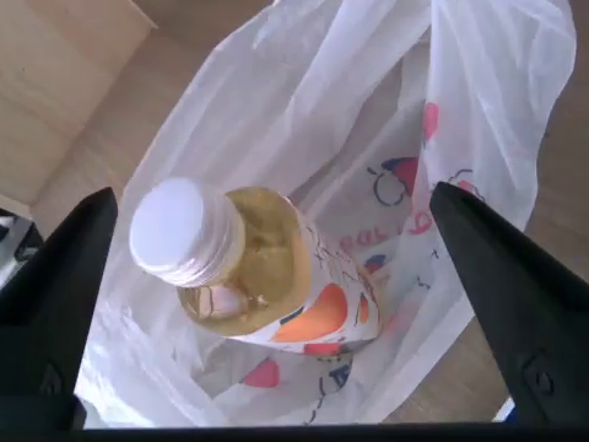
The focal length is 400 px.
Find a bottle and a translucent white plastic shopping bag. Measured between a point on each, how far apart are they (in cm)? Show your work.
Bottle: pixel (274, 289), depth: about 17.4 cm
Translucent white plastic shopping bag: pixel (365, 100), depth: about 34.3 cm
Offset across the image: about 16.0 cm
Depth offset = 34.3 - 17.4 = 16.9 cm
Total distance = sqrt(offset across the image^2 + depth offset^2) = sqrt(16.0^2 + 16.9^2) = 23.3 cm
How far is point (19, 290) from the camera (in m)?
0.087
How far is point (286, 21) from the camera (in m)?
0.302
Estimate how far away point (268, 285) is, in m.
0.175
